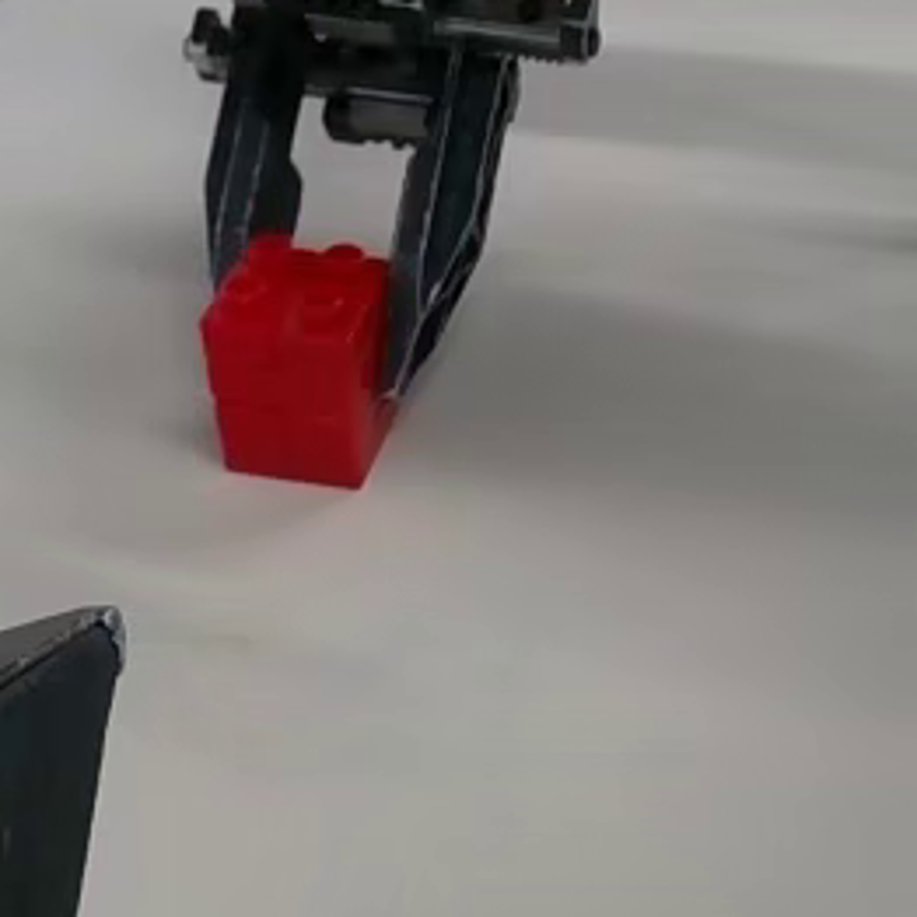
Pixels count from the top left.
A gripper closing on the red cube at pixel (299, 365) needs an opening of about 0.035 meters.
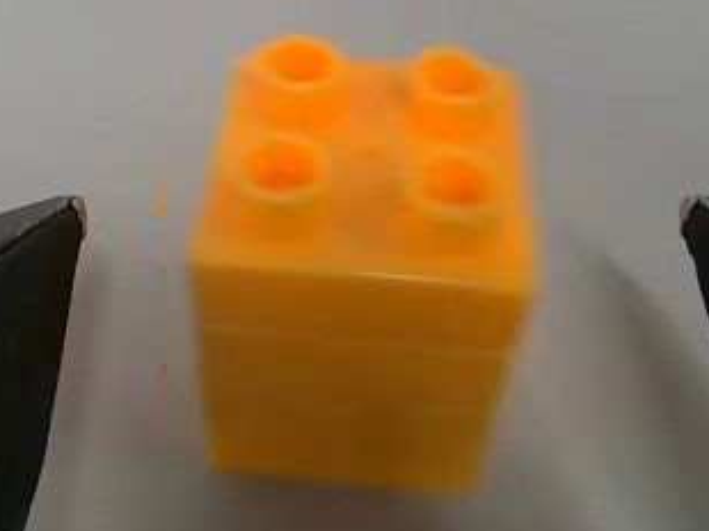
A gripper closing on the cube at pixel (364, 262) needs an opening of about 0.031 meters.
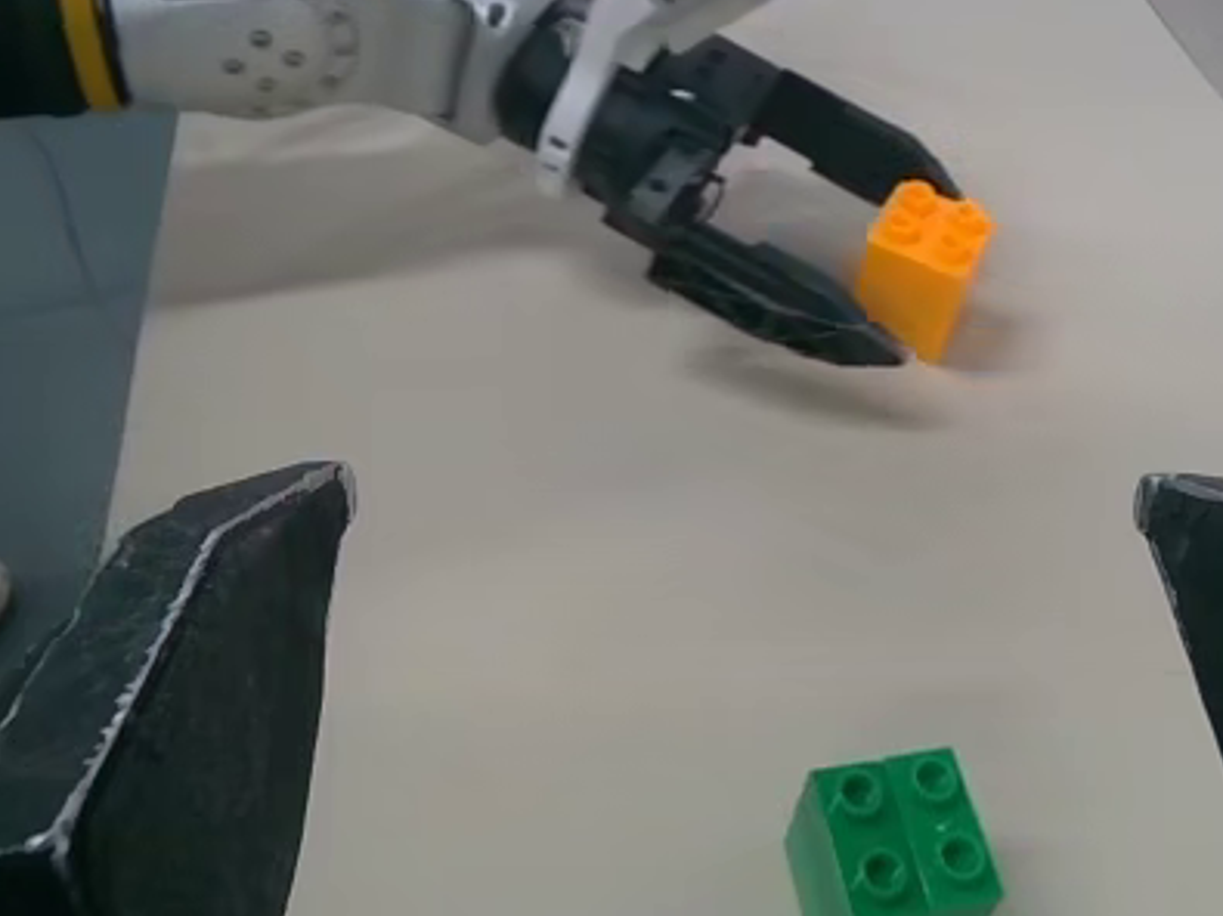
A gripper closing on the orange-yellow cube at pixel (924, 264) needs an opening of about 0.032 meters.
